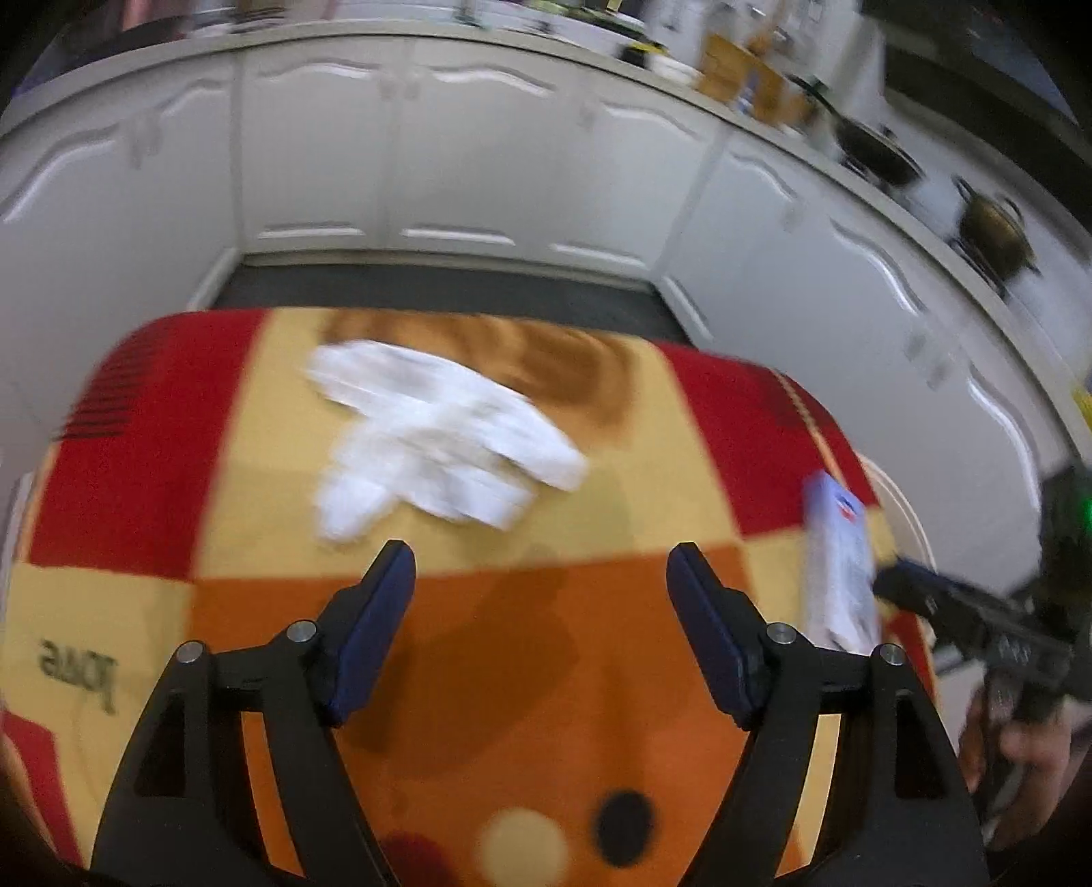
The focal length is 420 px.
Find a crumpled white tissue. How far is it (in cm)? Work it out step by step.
Pixel: (437, 444)
Opposite edges: (444, 358), (453, 520)
Span in pixels = sqrt((453 - 444)^2 + (520 - 358)^2) = 162 px
True span ≈ 6.7 cm
Distance from the camera = focal length * true span / span in pixels = 420 * 6.7 / 162 = 17.4 cm
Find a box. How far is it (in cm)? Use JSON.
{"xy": [840, 567], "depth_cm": 18.2}
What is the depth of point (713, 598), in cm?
8.5
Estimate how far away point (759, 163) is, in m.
0.835
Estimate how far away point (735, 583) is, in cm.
18.4
